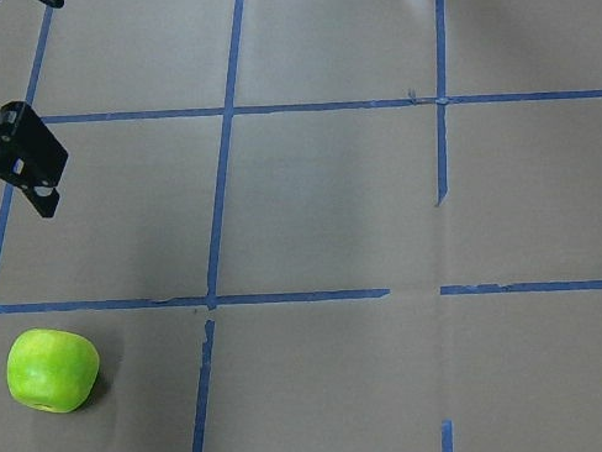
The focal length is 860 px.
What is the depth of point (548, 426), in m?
0.821
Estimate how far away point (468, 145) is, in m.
0.954
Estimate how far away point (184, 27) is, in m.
1.048
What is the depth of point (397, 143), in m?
0.960
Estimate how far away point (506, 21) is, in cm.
103.0
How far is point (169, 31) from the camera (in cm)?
104.6
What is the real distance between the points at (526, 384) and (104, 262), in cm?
46.5
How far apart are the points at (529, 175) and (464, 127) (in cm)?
9.3
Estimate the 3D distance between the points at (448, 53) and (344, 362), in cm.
39.4
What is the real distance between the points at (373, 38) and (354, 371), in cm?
42.3
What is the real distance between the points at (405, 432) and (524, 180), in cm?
30.8
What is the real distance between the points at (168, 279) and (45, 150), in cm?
32.2
